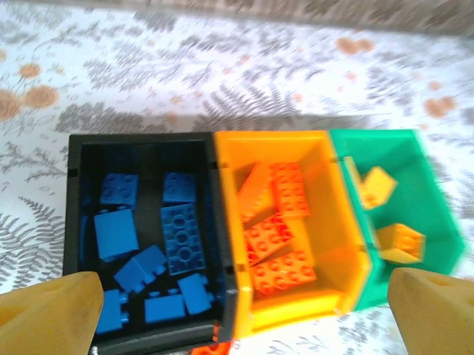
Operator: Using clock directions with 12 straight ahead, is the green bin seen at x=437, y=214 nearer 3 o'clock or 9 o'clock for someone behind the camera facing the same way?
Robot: 3 o'clock
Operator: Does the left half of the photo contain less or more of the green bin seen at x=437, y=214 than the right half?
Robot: less
